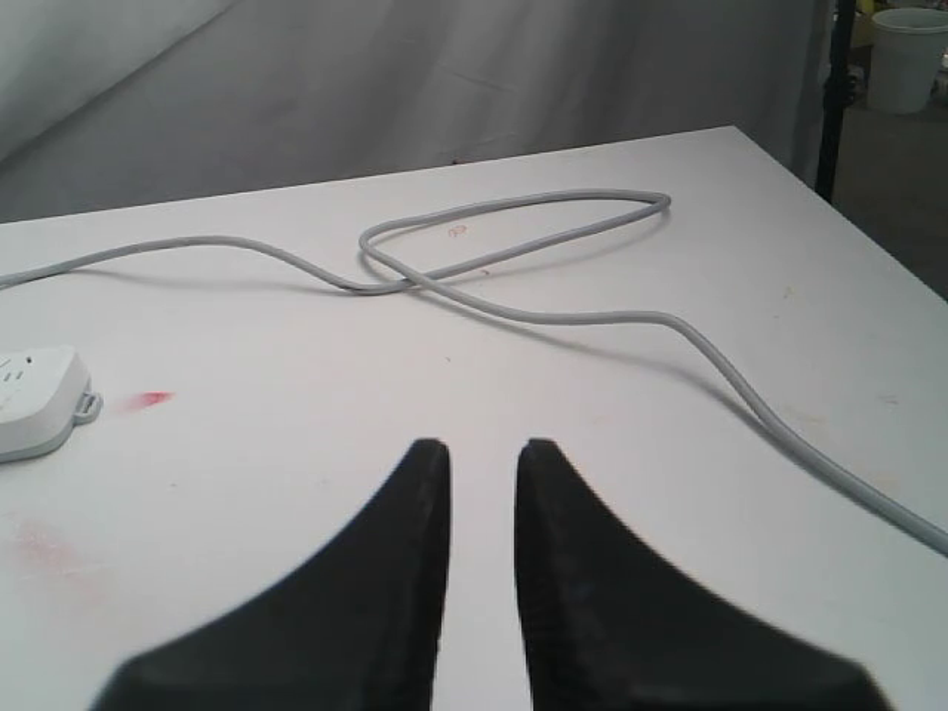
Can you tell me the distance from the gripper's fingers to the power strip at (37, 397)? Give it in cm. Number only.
35.4
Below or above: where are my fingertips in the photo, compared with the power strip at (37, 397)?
below
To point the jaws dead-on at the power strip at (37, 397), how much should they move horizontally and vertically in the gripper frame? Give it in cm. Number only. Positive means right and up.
[-22.8, -9.8]
